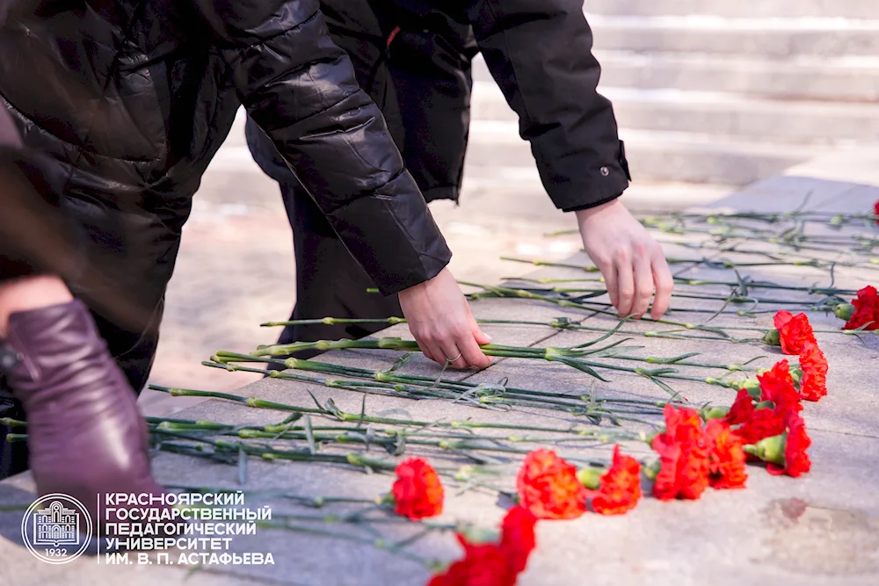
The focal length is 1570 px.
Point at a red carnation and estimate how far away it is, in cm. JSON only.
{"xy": [681, 456], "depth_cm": 120.1}
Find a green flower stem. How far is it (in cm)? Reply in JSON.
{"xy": [516, 352], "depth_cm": 145.3}
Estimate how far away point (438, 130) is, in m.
1.773
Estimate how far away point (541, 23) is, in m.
1.580
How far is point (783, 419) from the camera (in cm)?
124.2
